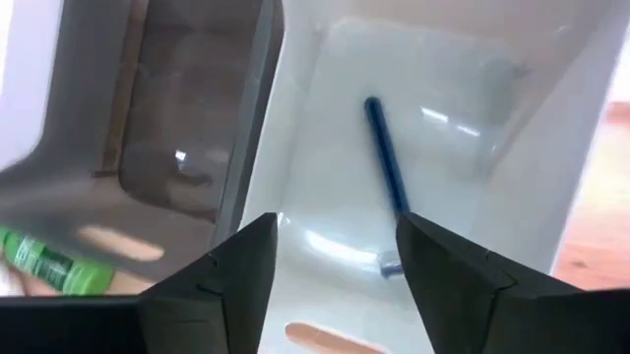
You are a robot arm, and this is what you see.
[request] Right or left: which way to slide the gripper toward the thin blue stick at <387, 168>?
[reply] right
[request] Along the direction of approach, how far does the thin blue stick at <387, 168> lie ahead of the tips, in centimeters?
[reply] 9.6 centimeters
